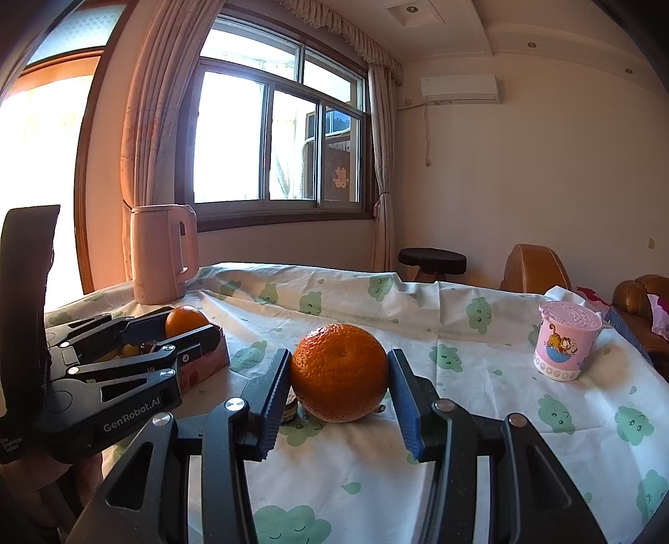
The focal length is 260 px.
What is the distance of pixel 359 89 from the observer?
2045 mm

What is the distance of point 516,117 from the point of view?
1.544 m

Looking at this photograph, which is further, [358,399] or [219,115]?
[219,115]

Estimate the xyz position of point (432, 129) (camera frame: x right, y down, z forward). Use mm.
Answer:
(965, -1604, 2105)

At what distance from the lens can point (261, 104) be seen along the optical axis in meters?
1.351

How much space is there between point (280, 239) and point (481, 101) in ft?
7.525

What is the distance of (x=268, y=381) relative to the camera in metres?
0.089

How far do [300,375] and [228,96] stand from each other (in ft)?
5.714

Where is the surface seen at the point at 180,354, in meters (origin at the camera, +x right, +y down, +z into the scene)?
(-0.093, 0.039, 0.128)

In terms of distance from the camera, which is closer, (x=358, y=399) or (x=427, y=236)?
(x=358, y=399)

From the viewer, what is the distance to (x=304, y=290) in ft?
1.531

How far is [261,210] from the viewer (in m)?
1.538

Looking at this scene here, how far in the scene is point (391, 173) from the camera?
2.273m

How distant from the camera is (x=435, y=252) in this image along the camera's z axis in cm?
212.9

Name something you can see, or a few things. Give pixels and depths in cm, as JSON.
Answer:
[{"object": "rough orange", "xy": [339, 371], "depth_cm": 9.9}]

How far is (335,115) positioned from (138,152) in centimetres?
173.2

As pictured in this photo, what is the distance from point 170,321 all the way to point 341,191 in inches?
88.22

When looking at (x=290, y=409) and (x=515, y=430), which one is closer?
(x=515, y=430)
